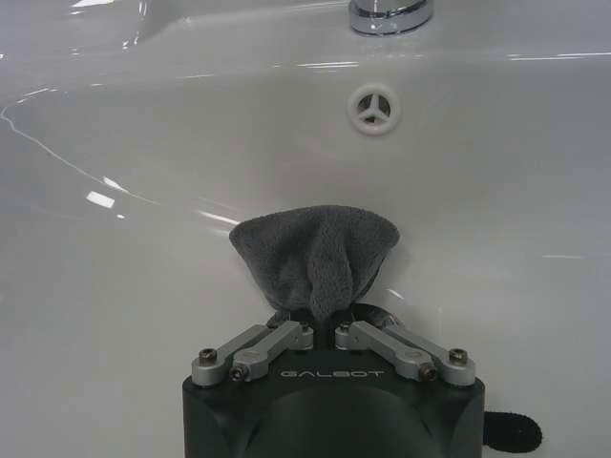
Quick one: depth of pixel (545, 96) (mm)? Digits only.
175
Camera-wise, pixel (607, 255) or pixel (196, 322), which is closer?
pixel (607, 255)
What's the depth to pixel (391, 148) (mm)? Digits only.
208
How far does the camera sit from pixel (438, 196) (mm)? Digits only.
213
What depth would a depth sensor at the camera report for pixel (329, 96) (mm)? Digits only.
205
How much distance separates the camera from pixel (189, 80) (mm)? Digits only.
227
